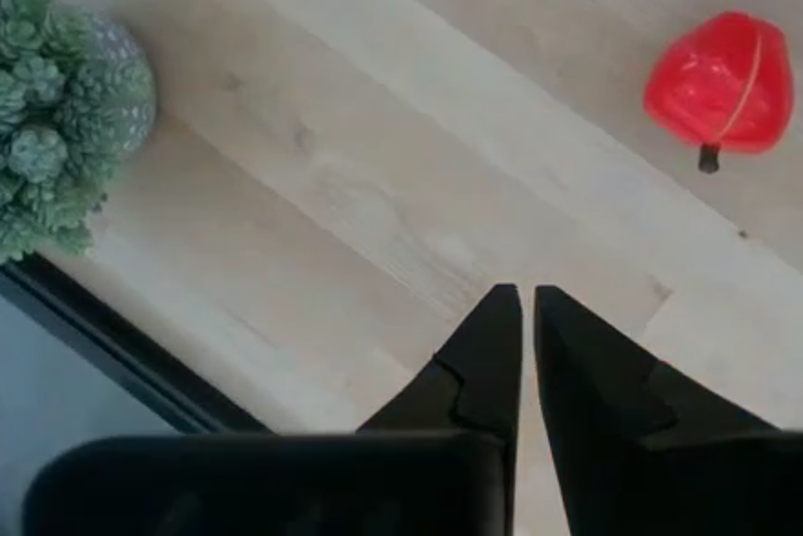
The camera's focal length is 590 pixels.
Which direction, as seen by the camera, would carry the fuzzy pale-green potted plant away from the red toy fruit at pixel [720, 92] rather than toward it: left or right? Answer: left
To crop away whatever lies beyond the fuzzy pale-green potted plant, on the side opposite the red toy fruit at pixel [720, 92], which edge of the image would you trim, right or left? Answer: left
